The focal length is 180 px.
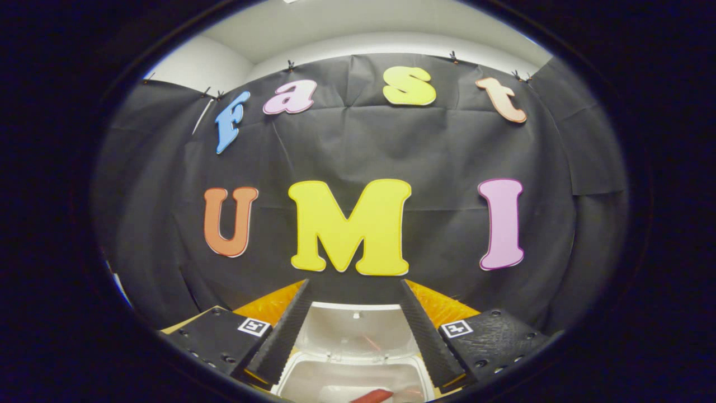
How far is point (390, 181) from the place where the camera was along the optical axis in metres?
0.47

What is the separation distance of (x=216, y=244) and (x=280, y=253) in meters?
0.33

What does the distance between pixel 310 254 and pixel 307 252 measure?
0.01 metres

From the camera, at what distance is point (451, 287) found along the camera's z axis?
41.8cm

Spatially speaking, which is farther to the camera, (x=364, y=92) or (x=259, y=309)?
(x=364, y=92)

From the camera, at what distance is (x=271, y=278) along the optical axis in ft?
1.63

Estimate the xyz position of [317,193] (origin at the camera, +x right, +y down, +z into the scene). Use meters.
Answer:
(-0.123, -0.043, 0.495)

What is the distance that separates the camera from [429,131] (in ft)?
1.55

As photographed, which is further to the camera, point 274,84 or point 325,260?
point 274,84

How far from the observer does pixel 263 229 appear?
1.686ft

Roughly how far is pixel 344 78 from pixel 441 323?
79.5 cm

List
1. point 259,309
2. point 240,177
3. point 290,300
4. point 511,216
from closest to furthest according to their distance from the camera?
point 259,309 → point 290,300 → point 511,216 → point 240,177

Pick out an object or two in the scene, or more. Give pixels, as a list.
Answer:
- red can [372,396]
- lid [355,336]
- bin [313,386]

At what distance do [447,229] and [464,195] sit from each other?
118 mm

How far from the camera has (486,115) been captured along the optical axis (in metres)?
0.42

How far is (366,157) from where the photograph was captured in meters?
0.49

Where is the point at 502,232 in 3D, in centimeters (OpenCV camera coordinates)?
(40.5, 8.0, 38.9)

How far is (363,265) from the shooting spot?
47.0cm
